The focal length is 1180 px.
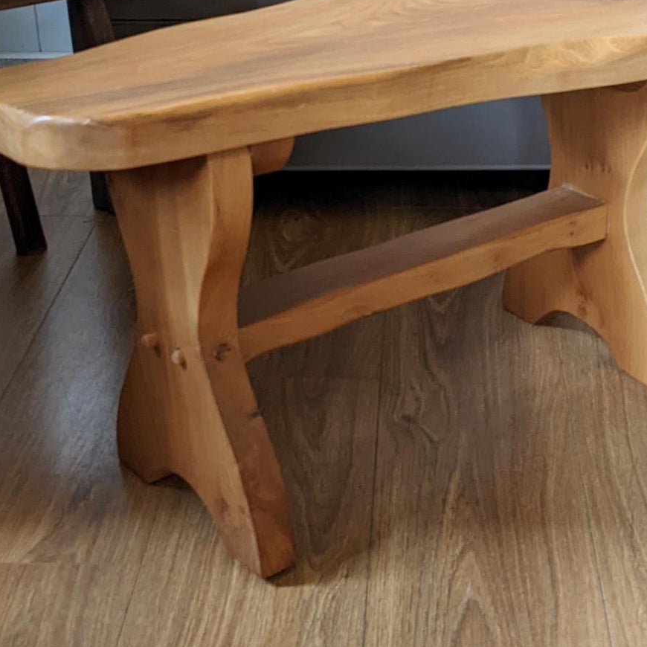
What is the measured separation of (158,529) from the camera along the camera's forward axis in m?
1.24

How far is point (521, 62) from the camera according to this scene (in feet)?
3.36

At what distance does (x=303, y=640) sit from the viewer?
1.09 meters

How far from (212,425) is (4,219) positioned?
38.1 inches

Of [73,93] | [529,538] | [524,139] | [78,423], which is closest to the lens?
[73,93]

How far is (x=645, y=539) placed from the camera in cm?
118

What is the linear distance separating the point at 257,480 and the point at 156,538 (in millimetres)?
158

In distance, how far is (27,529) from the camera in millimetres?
1247

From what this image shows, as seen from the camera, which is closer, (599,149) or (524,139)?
(599,149)

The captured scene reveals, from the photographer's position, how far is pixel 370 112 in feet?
3.26

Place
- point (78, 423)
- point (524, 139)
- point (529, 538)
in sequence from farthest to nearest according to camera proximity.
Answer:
point (524, 139), point (78, 423), point (529, 538)

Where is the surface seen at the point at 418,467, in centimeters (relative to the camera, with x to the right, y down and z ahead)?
(10, 16, 130)

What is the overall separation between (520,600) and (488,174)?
1.07m

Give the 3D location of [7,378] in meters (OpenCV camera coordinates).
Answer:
(-0.40, 0.07, 1.52)

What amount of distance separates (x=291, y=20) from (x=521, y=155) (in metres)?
0.77

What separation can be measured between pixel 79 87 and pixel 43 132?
83 mm

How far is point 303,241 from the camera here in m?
1.85

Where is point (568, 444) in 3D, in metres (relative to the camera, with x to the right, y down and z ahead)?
(0.28, 0.14, 1.33)

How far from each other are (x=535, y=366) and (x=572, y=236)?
8.2 inches

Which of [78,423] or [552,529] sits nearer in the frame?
[552,529]

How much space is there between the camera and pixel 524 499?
48.9 inches

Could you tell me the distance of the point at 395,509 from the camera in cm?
124

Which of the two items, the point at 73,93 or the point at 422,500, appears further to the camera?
the point at 422,500
